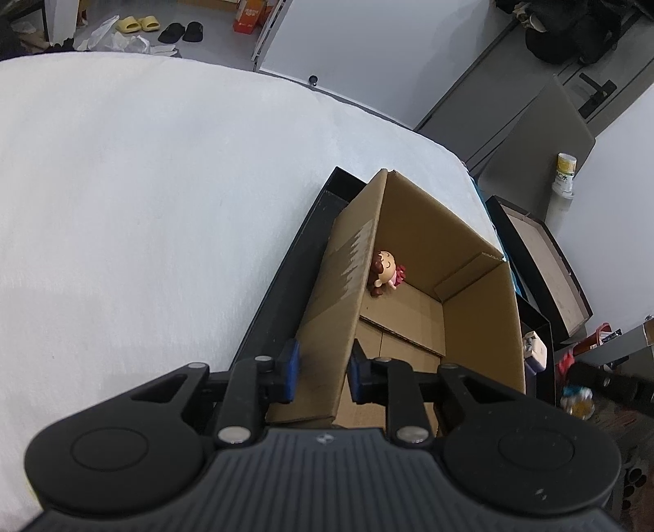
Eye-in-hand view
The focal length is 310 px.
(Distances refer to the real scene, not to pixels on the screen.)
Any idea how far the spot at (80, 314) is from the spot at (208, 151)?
202 millimeters

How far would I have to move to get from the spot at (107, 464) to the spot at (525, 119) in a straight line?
856 millimeters

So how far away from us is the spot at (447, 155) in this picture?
550 millimeters

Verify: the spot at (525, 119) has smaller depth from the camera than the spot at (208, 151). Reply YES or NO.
NO

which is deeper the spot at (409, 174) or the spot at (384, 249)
The spot at (409, 174)

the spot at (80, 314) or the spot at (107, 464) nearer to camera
The spot at (107, 464)

